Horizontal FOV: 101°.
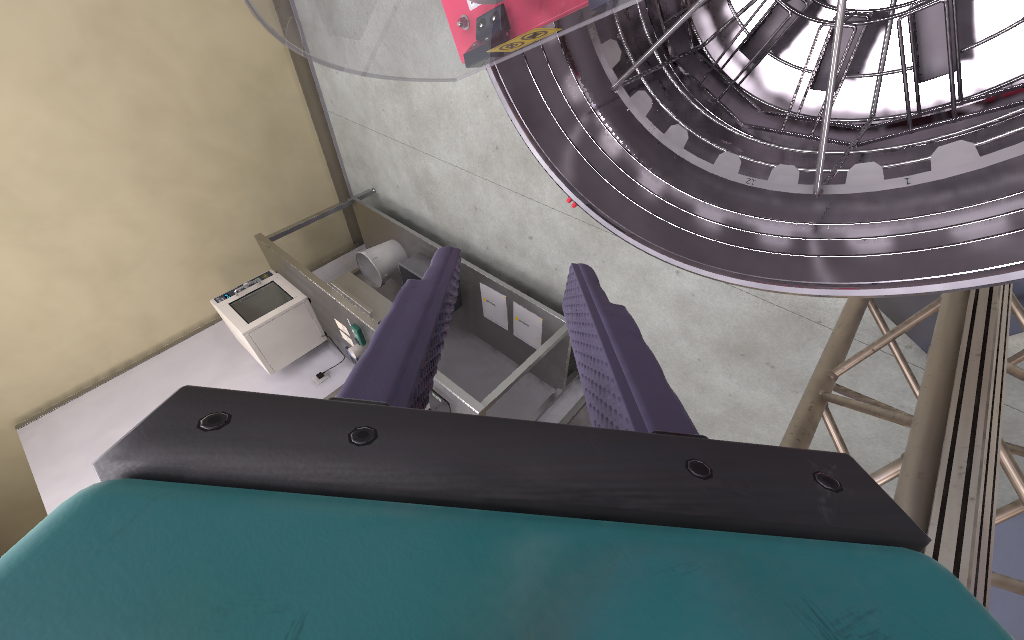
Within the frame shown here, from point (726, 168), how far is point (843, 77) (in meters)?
0.321

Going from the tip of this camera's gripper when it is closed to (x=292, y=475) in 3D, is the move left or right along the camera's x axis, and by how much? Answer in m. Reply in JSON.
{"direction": "left", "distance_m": 0.033}

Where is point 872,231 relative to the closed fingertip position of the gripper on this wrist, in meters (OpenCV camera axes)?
(0.434, -0.086, 0.302)

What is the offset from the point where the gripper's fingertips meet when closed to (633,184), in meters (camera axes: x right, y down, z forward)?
(0.188, -0.190, 0.448)

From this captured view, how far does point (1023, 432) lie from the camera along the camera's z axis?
129.7cm

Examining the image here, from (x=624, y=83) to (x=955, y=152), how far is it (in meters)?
0.435

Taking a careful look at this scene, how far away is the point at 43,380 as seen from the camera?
2554mm

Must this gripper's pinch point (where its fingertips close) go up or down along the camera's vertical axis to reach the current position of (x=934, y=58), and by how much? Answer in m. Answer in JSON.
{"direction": "up", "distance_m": 0.392}

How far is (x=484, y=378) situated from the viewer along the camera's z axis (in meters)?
2.757

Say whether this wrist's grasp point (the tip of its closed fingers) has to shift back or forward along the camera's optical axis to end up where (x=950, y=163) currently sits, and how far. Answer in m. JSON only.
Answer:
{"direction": "forward", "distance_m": 0.277}

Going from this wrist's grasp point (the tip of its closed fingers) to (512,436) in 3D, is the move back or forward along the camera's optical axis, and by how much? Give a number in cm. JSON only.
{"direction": "back", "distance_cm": 13.2}

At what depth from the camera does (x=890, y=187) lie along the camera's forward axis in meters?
0.531

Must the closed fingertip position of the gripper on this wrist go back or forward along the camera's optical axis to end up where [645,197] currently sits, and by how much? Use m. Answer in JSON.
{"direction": "forward", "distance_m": 0.436}

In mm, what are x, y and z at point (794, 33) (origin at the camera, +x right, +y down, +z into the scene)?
(557, -565, 833)

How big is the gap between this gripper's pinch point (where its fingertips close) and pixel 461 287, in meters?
2.539

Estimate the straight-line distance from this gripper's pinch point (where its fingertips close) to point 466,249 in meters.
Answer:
2.650

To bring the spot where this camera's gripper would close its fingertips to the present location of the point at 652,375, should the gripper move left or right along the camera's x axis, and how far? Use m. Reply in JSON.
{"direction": "right", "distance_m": 0.040}

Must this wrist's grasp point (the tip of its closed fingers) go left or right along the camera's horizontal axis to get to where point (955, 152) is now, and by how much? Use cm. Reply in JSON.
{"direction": "right", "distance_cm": 50.0}

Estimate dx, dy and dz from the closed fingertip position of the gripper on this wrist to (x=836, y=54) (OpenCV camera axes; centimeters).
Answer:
(36.9, -28.2, 27.3)

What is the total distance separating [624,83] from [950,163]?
0.437 meters
